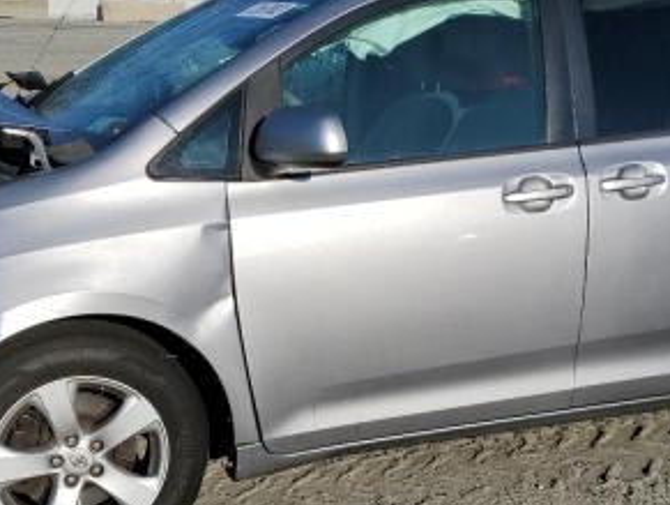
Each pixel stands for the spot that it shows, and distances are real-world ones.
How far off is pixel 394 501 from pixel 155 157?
1440mm

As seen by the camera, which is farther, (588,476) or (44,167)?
(588,476)

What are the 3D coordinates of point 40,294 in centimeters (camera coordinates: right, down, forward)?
(-82, 12, 336)

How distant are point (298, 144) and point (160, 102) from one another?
1.74ft

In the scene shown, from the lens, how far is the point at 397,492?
13.5 feet

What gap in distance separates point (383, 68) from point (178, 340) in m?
1.08

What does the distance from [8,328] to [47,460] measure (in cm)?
41

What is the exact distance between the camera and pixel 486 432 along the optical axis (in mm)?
3943

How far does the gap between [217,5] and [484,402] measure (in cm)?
183

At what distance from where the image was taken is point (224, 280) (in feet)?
11.5

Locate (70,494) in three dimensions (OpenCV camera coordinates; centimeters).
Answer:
(-77, 71, 351)

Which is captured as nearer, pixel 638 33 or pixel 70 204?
pixel 70 204

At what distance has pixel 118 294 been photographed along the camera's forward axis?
3.42 m

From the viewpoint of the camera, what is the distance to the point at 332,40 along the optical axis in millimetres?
3758

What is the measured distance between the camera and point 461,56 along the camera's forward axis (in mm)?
3910

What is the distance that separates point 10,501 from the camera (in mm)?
3510

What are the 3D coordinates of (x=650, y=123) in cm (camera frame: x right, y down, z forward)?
(107, -44, 402)

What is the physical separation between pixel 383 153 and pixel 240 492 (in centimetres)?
132

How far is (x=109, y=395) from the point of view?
3.54m

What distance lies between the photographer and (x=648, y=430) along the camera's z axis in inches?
184
